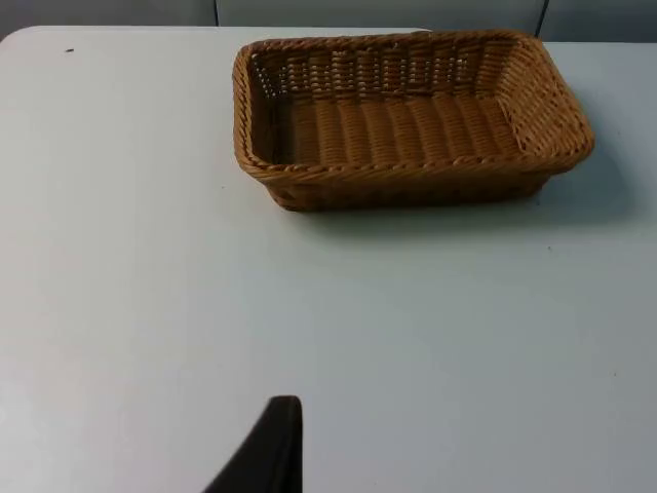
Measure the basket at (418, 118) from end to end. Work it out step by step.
Real size ≈ 29.7 cm
Opposite edges: (234, 128), (580, 110)
Size in pixels = √((580 − 234)² + (128 − 110)²) = 346 px
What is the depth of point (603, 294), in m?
0.499
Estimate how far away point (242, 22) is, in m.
0.800
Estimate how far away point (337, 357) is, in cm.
45.3
